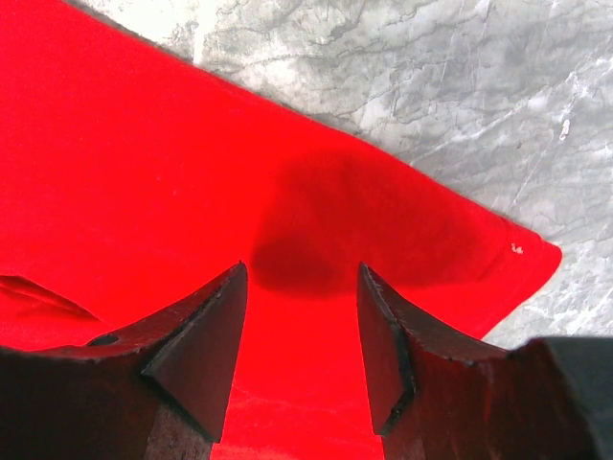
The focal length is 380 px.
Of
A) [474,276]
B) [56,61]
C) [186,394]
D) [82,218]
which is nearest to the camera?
[186,394]

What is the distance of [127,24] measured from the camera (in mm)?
128

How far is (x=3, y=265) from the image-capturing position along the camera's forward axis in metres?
0.15

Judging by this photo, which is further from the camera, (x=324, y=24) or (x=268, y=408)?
(x=268, y=408)

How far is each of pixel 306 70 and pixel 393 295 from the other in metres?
0.09

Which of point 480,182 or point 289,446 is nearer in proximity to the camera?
point 480,182

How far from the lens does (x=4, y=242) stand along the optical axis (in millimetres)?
148

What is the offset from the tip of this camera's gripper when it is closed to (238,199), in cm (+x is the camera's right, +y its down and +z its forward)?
(-2.5, -3.0, 0.4)

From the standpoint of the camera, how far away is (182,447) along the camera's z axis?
82mm

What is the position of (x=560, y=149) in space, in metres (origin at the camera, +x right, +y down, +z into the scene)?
(0.111, -0.035, 0.167)

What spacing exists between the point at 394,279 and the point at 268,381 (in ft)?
0.27

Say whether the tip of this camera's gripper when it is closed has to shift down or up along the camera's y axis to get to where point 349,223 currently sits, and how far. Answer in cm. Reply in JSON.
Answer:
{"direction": "up", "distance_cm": 2.0}

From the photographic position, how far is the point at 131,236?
6.08 inches

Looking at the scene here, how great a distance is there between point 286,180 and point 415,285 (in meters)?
0.08

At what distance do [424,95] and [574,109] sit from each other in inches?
2.70

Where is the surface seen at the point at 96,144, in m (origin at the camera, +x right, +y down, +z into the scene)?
(-0.081, -0.031, 0.139)

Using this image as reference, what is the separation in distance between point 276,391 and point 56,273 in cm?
11.4

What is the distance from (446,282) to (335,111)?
0.299ft

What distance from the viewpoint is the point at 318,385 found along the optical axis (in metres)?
0.19

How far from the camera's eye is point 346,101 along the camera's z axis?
0.485 ft

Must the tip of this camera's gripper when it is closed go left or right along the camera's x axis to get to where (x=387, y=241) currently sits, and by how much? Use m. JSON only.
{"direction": "right", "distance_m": 0.037}

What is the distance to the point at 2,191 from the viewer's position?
141mm

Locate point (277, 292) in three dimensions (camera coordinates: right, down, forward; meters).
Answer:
(-0.017, 0.029, 0.171)

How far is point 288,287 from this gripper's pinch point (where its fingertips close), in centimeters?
2.3

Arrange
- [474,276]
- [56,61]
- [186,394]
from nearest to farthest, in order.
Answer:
[186,394]
[56,61]
[474,276]

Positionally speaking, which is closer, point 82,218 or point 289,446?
point 82,218

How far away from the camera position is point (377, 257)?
16.7 centimetres
